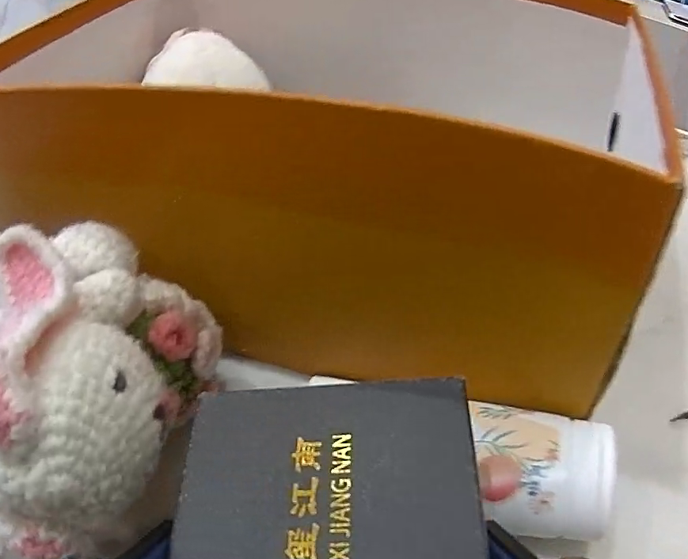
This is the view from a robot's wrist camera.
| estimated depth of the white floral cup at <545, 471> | 171 mm |
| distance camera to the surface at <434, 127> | 147 mm |
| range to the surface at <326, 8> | 343 mm |
